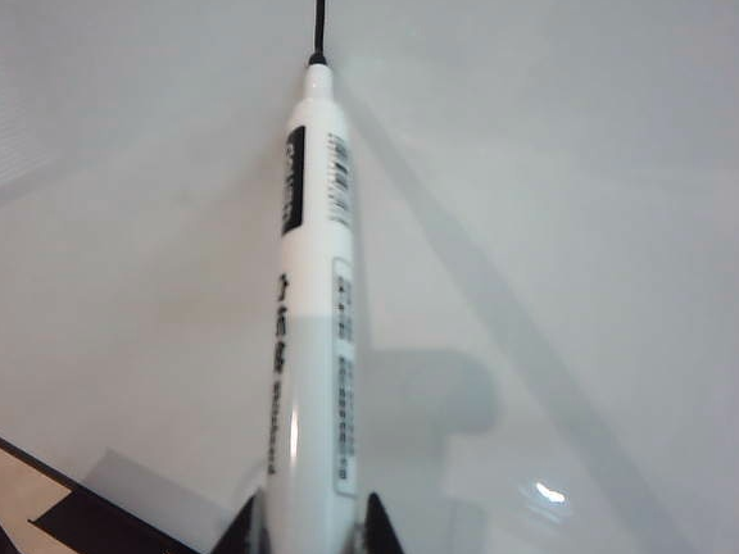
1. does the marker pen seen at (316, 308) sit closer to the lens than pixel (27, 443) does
yes
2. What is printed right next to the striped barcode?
a black label
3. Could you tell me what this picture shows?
A white marker with black printing and a barcode is held by a gripper in front of a pale, shiny surface with shadows on it.
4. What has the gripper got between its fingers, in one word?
marker
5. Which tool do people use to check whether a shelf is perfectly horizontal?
a spirit level
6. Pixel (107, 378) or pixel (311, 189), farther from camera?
pixel (107, 378)
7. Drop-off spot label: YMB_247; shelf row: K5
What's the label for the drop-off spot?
YMB_247
